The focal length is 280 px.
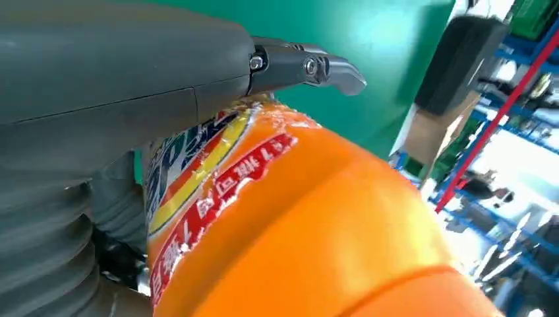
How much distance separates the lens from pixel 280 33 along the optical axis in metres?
0.414

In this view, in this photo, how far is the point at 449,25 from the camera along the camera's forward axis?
77.9 centimetres

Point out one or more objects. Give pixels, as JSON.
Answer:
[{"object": "orange bottle", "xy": [317, 231]}, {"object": "green table", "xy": [369, 59]}, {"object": "printed label", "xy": [198, 179]}]
